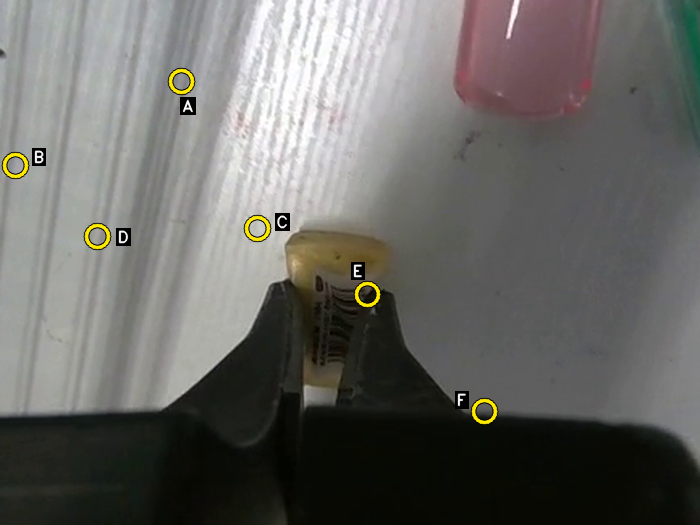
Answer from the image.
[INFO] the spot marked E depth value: 13.8 centimeters
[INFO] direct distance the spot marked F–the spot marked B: 13.0 centimeters
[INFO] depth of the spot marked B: 15.4 centimeters
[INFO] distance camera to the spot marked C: 15.2 centimeters
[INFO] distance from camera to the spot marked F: 16.0 centimeters
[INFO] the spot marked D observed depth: 15.8 centimeters
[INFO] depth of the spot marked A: 14.2 centimeters
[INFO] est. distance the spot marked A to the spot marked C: 3.8 centimeters
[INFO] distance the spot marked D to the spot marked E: 7.0 centimeters
